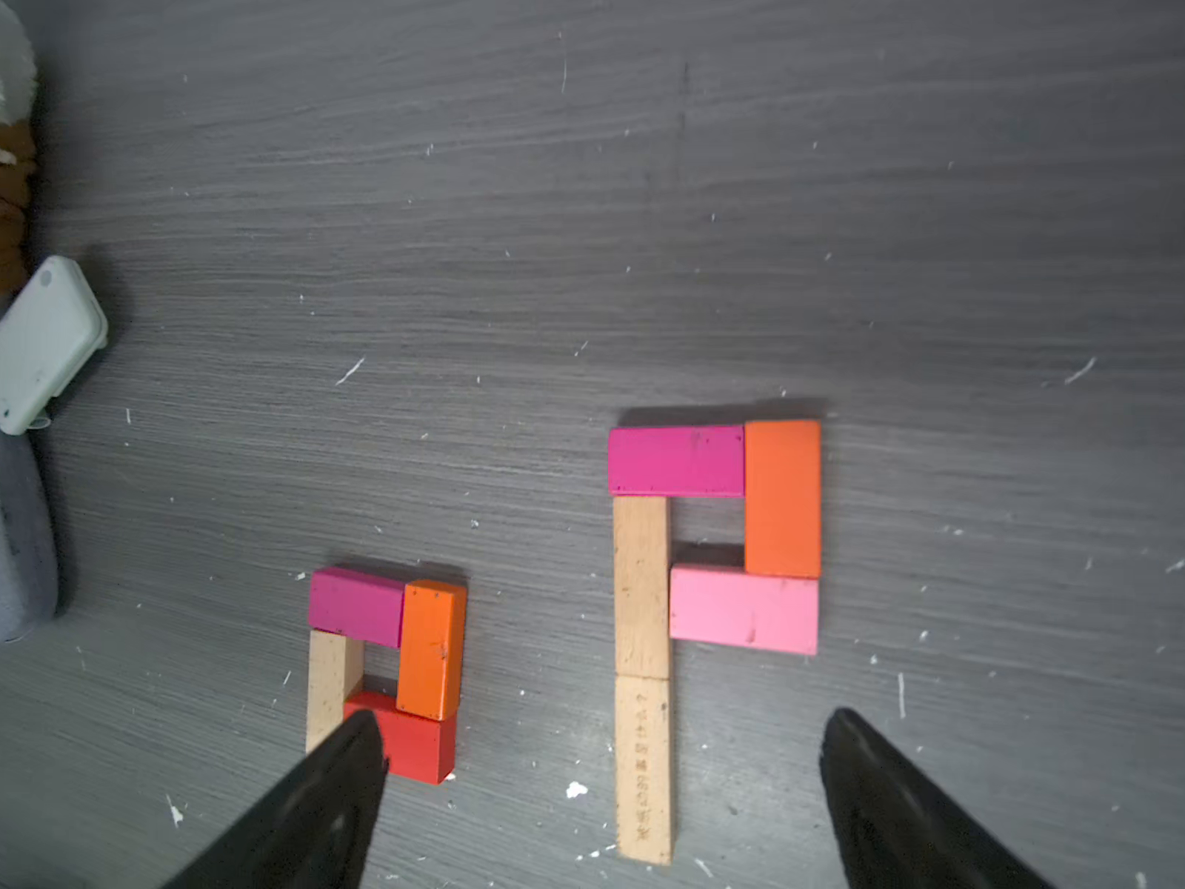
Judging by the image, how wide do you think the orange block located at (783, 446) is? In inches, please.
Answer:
1.1 inches.
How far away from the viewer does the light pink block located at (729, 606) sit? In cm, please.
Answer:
20.9 centimetres.
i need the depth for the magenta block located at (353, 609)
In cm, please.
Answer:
26.1 centimetres.
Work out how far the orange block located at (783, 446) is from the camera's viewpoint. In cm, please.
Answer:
20.4 centimetres.
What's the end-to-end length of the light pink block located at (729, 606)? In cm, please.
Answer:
5.9 centimetres.
